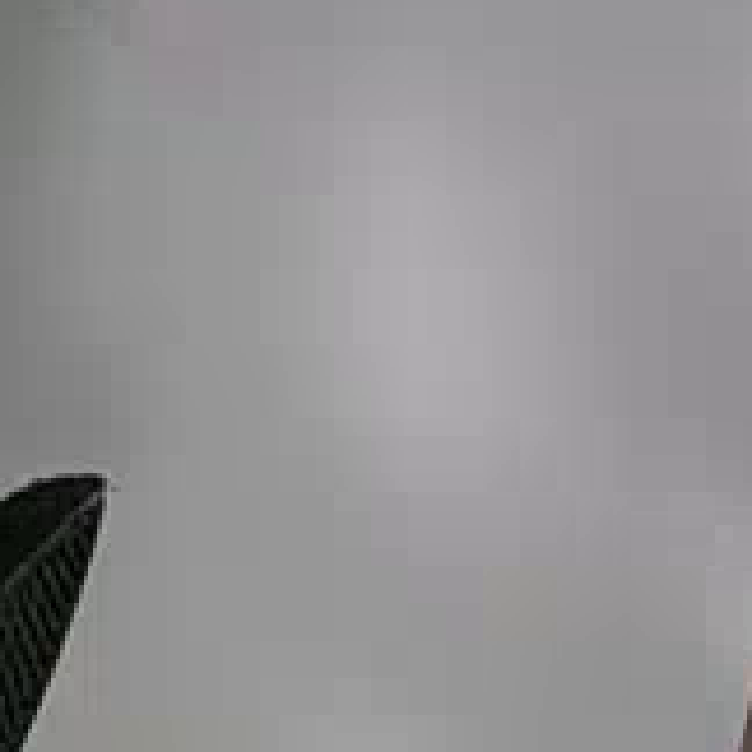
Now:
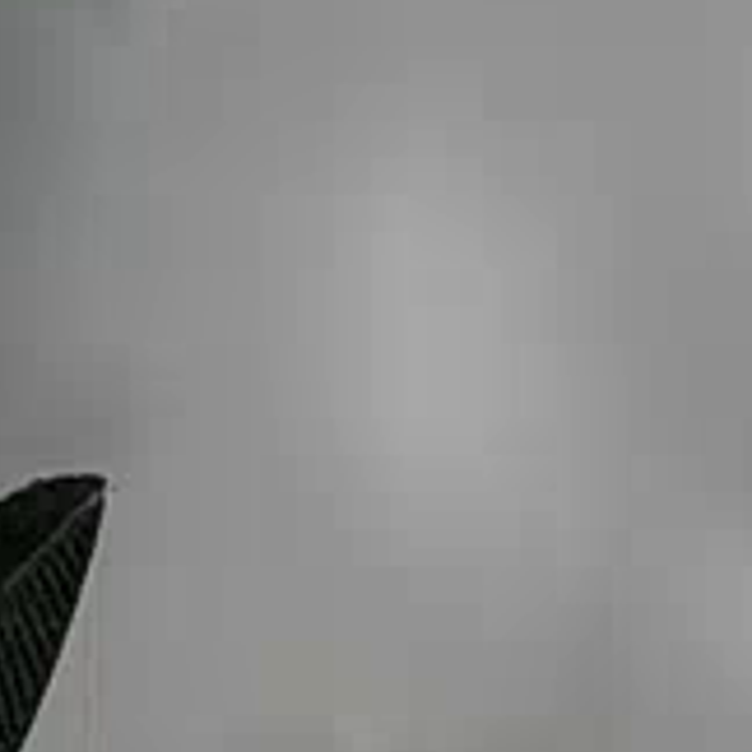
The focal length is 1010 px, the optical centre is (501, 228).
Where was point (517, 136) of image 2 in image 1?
[466, 29]
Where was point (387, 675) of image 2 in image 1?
[341, 591]
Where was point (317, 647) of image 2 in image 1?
[265, 557]
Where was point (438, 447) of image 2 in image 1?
[389, 355]
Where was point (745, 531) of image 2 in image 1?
[717, 465]
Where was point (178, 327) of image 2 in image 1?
[102, 206]
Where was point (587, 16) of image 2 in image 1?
out of view
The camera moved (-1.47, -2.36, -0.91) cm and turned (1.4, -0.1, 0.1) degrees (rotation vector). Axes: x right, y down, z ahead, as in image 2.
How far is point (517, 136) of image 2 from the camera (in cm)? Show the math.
Match in image 1: (466, 29)
Lens distortion: small
Without the rotation = (466, 29) rotated by (-1.4, 0.1, -0.1) degrees = (468, 55)
Disparity in y = 55 - 136 = -81 px
Pixels from centre = 55 - 228 = -173 px
Depth = (focal length * move down - pixels from centre * move ahead) / disparity = (1010 * (-2.36) - (-173) * (-0.91)) / (-81) = (-2383.6 - 157.43) / (-81) = -2541.03 / (-81) = 31.4 cm
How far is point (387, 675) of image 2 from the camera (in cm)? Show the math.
Match in image 1: (341, 591)
Lens distortion: small
Without the rotation = (341, 591) rotated by (-1.4, 0.1, -0.1) degrees = (342, 619)
Disparity in y = 619 - 675 = -56 px
Pixels from centre = 619 - 228 = 391 px
Depth = (focal length * move down - pixels from centre * move ahead) / disparity = (1010 * (-2.36) - 391 * (-0.91)) / (-56) = (-2383.6 - (-355.81)) / (-56) = -2027.79 / (-56) = 36.2 cm
